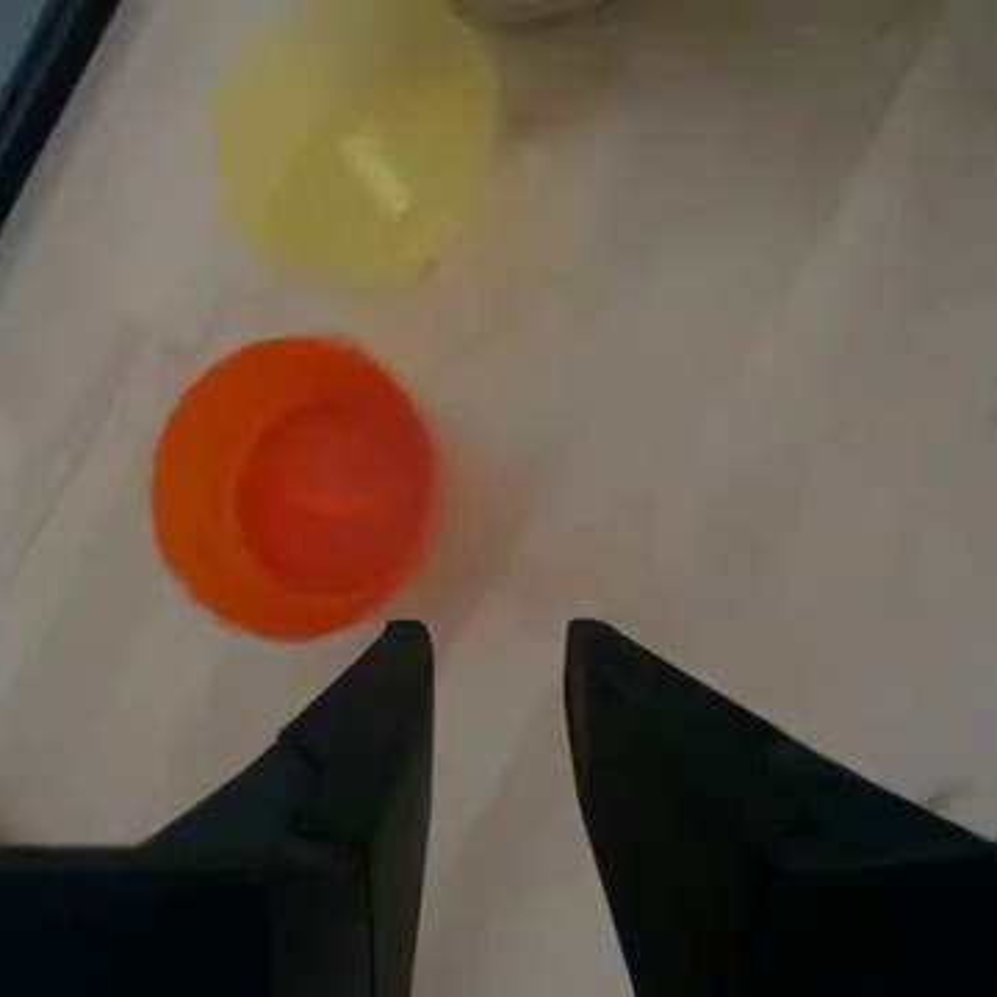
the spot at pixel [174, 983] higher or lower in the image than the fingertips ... Lower.
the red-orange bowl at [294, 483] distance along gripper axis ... 27.2 cm.
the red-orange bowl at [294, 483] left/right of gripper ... Left.
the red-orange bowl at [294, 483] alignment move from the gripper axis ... 6.8 cm left; 6.7 cm down.
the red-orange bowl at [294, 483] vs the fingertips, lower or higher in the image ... Higher.
